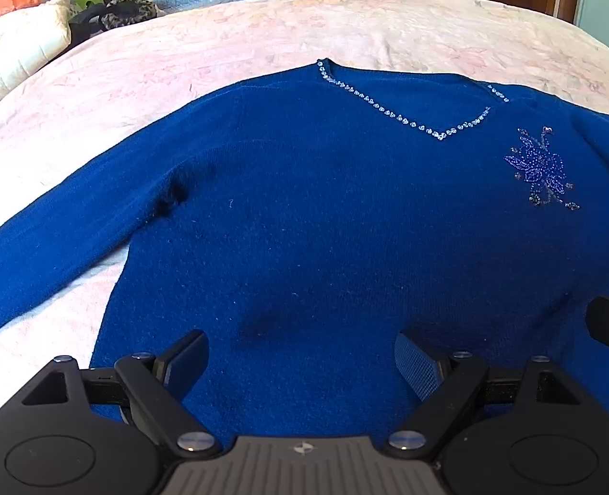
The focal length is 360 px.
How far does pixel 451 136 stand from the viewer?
10.96 inches

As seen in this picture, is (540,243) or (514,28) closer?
(540,243)

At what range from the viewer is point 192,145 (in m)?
0.297

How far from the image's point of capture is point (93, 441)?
53 mm

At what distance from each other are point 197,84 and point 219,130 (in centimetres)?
12.0

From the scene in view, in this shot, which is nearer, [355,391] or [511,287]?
[355,391]

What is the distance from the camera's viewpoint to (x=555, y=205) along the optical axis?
0.221 meters

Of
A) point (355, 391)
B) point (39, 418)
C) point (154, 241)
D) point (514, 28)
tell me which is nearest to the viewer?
point (39, 418)

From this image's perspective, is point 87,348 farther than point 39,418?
Yes

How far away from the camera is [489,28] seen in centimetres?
47.7

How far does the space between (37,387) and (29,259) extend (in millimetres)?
218

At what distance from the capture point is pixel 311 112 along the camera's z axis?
0.307m

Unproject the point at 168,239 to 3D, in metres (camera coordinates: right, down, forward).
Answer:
(-0.088, -0.005, 0.223)

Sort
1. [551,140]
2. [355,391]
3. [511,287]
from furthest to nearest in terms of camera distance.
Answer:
[551,140] > [511,287] > [355,391]

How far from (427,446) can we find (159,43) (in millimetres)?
651

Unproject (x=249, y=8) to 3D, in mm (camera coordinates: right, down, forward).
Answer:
(-108, -474, 595)

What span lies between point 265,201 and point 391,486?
207 mm

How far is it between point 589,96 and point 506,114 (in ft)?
0.624

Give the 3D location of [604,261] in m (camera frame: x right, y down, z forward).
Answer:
(0.201, 0.009, 0.179)

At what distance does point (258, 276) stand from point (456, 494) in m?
0.168

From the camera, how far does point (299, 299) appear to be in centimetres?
19.0

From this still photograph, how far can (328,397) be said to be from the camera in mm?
156

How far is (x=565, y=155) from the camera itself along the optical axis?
25.8cm
